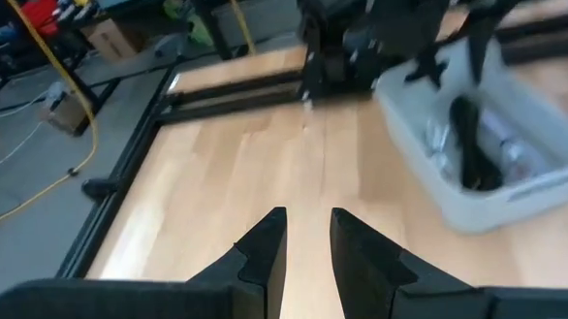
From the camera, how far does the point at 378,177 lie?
1.277ft

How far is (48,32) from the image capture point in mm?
1871

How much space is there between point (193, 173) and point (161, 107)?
0.205 m

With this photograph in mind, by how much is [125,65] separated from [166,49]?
0.537m

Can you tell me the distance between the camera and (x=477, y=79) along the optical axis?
12.35 inches

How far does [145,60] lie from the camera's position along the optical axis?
3056 millimetres

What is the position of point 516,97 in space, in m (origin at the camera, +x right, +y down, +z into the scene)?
(0.257, -0.069, 0.349)

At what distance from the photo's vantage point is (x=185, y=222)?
44.4 centimetres

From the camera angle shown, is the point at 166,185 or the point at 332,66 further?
the point at 166,185

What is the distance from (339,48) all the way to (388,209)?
0.778 feet

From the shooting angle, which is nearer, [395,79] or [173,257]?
[395,79]

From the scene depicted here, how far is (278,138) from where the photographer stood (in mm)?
494

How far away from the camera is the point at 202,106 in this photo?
601 millimetres

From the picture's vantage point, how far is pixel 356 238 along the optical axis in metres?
0.079

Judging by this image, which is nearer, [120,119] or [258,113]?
[258,113]

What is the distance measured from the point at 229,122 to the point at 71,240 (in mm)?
1748

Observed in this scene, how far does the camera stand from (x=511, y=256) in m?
0.288

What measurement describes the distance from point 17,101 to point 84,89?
1604 mm

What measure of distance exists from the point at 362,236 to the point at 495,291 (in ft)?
0.150

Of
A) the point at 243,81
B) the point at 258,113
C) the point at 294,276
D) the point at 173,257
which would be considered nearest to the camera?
the point at 294,276

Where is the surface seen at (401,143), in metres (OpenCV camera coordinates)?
(0.141, -0.018, 0.377)

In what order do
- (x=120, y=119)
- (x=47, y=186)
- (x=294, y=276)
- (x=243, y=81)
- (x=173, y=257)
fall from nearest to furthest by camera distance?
(x=294, y=276) < (x=173, y=257) < (x=243, y=81) < (x=47, y=186) < (x=120, y=119)

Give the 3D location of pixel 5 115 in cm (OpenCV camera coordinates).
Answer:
(-311.8, -48.8, 344.9)
